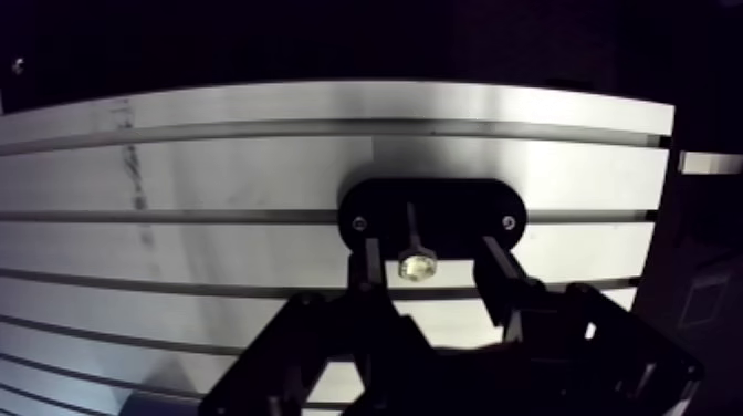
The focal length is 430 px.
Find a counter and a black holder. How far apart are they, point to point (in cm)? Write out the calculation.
Counter: at (221, 166), depth: about 22.6 cm
Black holder: at (470, 203), depth: about 22.2 cm
Difference in the image plane: about 13.7 cm
Depth difference = 22.6 - 22.2 = 0.4 cm
Straight-line distance = sqrt(difference in the image plane^2 + depth difference^2) = sqrt(13.7^2 + 0.4^2) = 13.7 cm
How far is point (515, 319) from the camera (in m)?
0.12
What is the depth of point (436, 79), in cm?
20.8
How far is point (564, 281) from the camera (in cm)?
24.8
